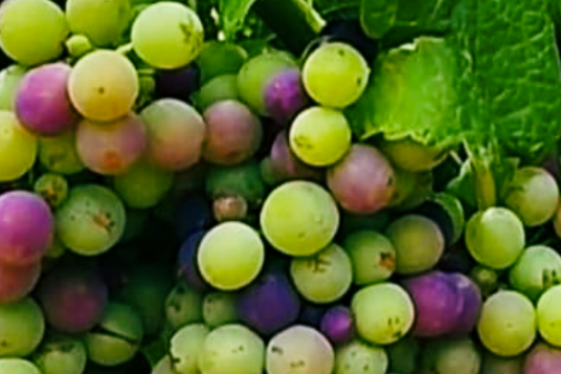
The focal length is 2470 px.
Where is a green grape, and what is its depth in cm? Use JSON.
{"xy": [299, 219], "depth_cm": 42.6}
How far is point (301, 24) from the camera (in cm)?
47.4
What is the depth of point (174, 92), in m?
0.436
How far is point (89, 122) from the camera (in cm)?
42.0
